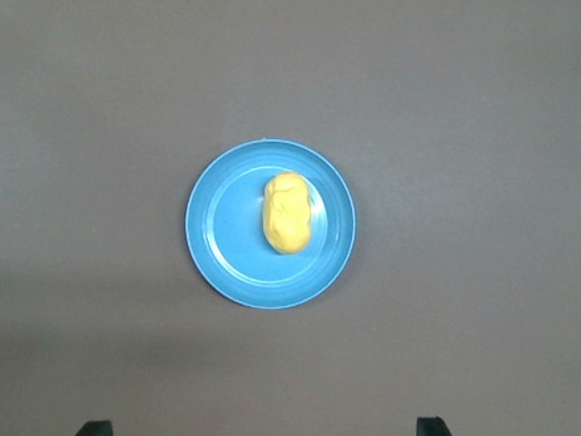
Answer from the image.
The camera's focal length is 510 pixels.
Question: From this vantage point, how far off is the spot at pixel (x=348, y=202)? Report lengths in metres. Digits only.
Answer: 0.609

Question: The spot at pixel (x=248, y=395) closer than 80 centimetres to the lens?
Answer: Yes

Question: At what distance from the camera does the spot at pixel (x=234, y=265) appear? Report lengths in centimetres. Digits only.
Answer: 60.7

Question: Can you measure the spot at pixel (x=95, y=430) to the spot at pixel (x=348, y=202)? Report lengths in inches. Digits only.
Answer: 19.4

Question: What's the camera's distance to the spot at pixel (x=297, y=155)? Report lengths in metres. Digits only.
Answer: 0.611

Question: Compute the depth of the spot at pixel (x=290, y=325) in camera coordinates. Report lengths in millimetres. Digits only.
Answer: 620

